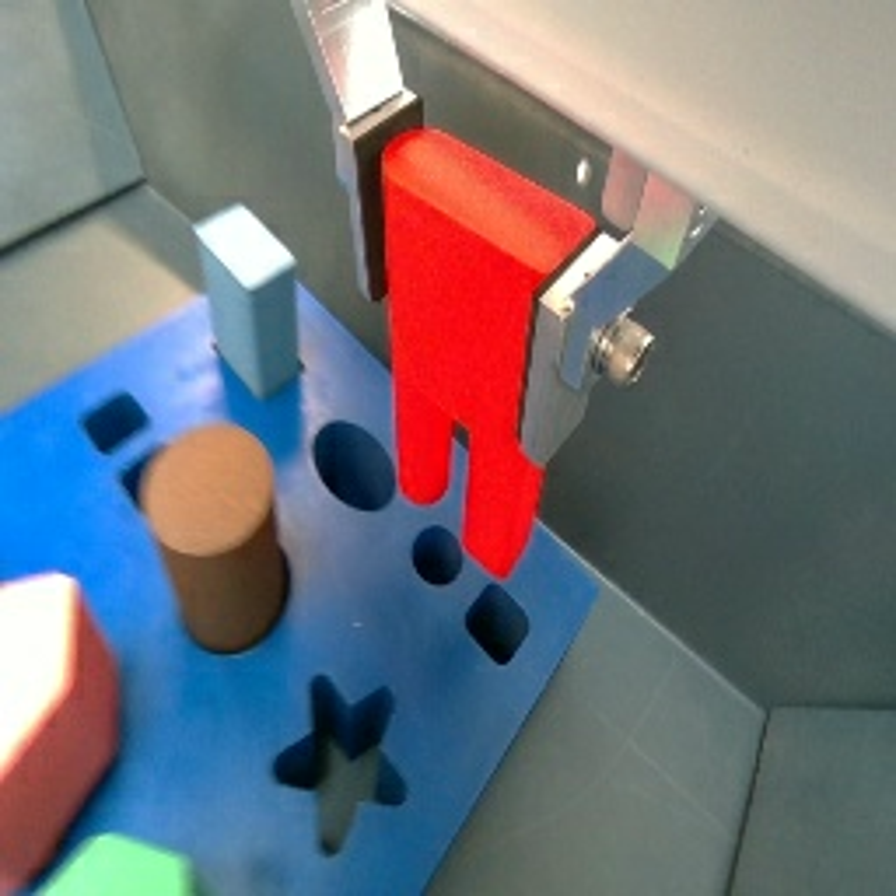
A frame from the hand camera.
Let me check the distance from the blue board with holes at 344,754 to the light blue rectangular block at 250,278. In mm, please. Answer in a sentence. That's roughly 156 millimetres.
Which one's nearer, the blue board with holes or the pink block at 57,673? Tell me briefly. The pink block, I think.
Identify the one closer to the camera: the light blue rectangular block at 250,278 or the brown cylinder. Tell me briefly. Going with the brown cylinder.
